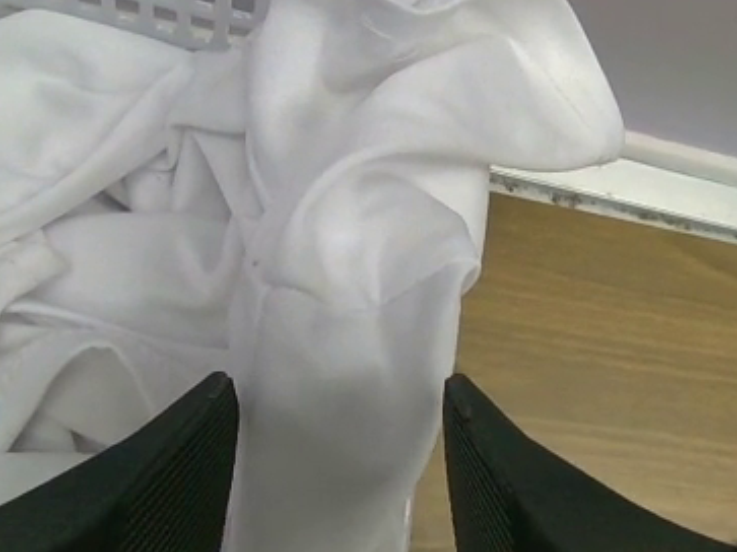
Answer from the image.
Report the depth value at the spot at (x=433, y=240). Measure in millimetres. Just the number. 160
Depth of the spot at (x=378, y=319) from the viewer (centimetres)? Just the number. 15
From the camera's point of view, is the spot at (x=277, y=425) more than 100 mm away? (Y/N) Y
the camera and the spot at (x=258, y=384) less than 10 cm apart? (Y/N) N
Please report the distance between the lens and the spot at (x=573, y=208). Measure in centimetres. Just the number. 32
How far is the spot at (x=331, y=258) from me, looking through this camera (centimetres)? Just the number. 15
